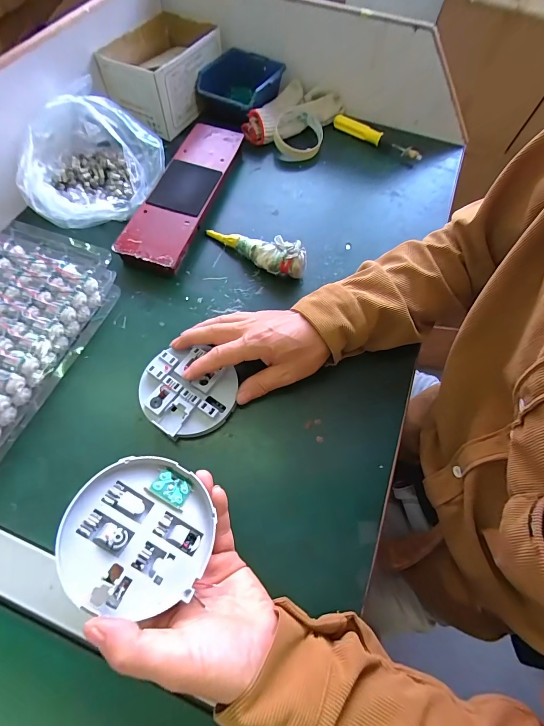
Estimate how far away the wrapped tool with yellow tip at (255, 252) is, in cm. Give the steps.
Edges: (205, 234), (306, 254)
Actual span across the line of sight ≈ 13.6 cm
Span in pixels = √((306 − 205)² + (254 − 234)²) = 103 px
Focal length ≈ 330 px
Depth = focal length × actual span / span in pixels = 330 × 13.6 / 103 = 43.6 cm
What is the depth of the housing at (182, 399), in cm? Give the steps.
Edges: (138, 390), (238, 390)
Actual span across the line of sight ≈ 10.7 cm
Span in pixels = 238 − 138 = 100 px
Depth = focal length × actual span / span in pixels = 330 × 10.7 / 100 = 35.3 cm
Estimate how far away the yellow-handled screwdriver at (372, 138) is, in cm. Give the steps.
Edges: (333, 119), (421, 159)
Actual span across the line of sight ≈ 16.8 cm
Span in pixels = √((421 − 333)² + (159 − 119)²) = 97 px
Depth = focal length × actual span / span in pixels = 330 × 16.8 / 97 = 57.2 cm
